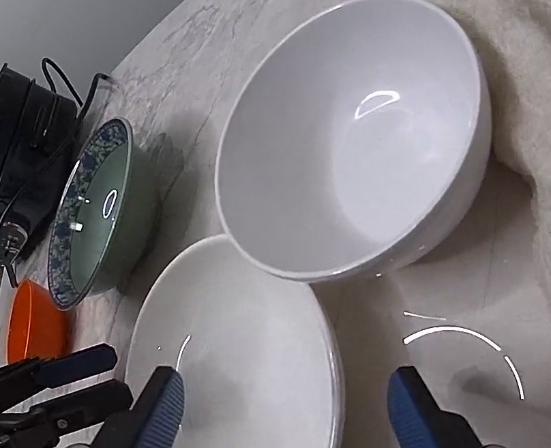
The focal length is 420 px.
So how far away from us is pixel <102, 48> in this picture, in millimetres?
About 941 mm from the camera.

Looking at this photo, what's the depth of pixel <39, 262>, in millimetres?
That's 535 mm.

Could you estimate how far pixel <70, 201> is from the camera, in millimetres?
The depth is 341 mm.

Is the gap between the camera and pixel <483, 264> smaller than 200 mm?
yes

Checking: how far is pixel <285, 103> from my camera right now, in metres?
It's 0.180 m away.

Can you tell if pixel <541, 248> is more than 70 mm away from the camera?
yes

